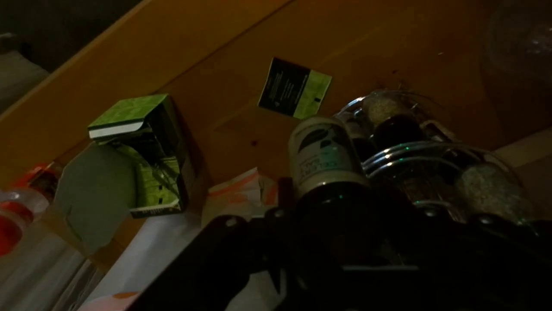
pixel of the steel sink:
Not in view.
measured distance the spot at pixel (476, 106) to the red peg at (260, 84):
Not found.
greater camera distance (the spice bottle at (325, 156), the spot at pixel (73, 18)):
The spot at pixel (73, 18).
